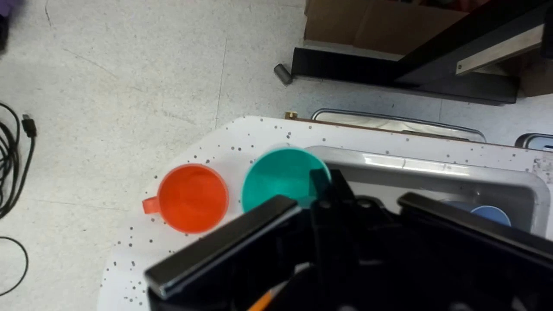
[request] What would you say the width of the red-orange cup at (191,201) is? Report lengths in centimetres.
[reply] That'd be about 5.8 centimetres.
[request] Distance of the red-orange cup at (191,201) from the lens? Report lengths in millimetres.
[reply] Roughly 276 millimetres from the viewpoint.
